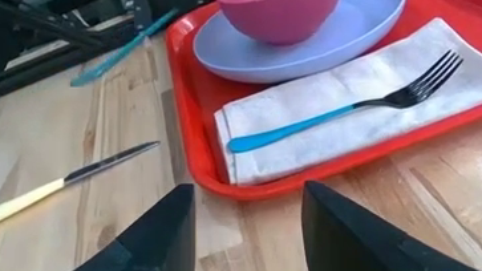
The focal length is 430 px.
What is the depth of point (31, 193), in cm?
44.6
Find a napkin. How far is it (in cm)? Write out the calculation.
Pixel: (437, 97)
Edge pixels: (221, 153), (479, 53)
Size in pixels = √((479 − 221)² + (153 − 53)²) = 277 px
Real size ≈ 23.2 cm
Depth = focal length × real size / size in pixels = 430 × 23.2 / 277 = 36.0 cm
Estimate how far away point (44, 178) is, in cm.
47.9
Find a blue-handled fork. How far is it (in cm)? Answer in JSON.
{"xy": [356, 108], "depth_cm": 36.9}
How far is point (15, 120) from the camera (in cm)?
64.1
